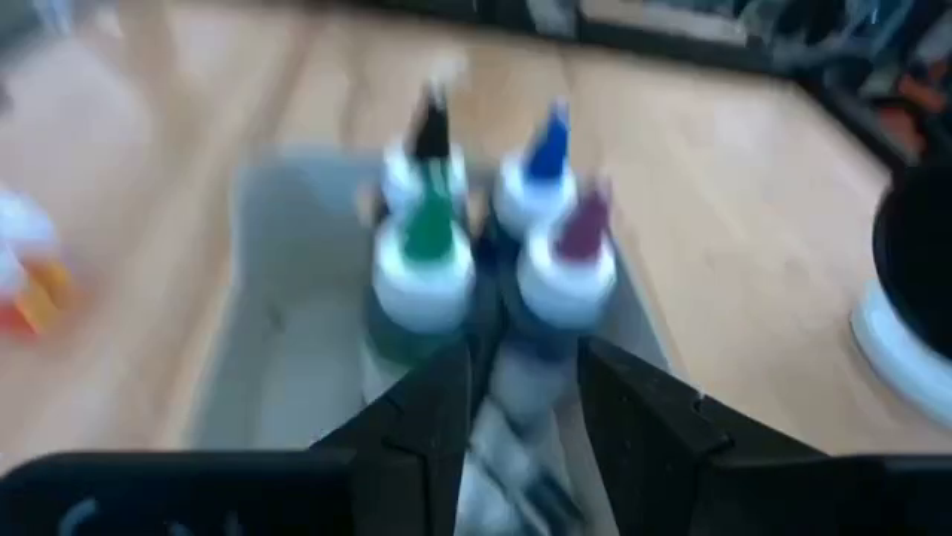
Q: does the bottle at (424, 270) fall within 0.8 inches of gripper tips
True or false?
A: False
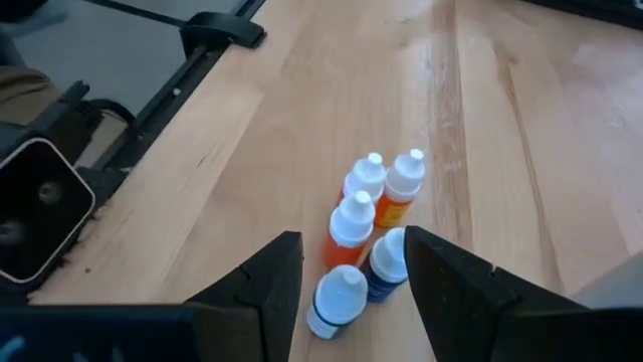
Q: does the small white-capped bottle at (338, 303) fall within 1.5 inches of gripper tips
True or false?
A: True
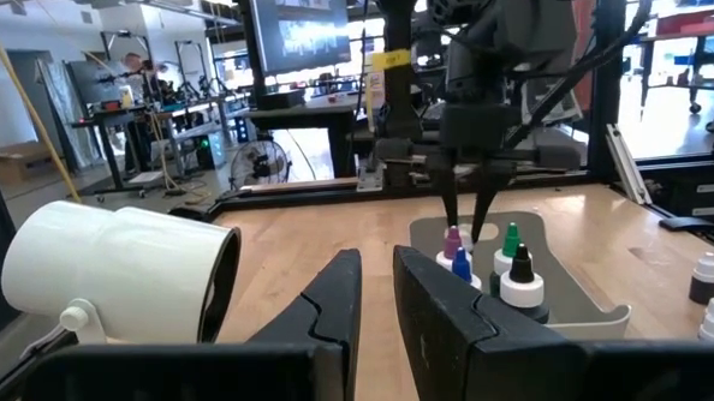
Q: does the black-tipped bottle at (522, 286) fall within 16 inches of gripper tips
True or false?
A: True
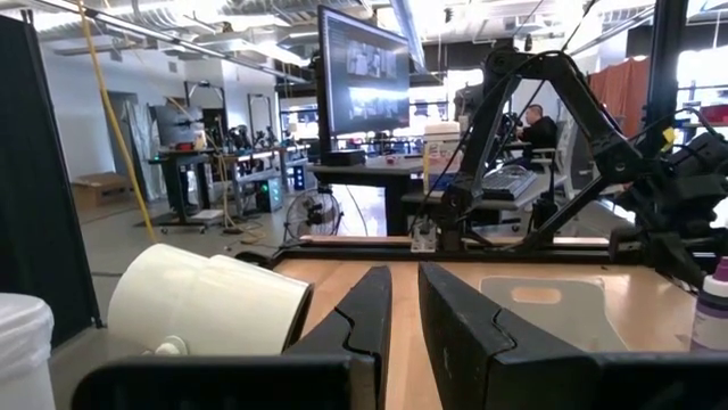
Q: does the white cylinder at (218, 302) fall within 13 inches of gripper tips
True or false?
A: True
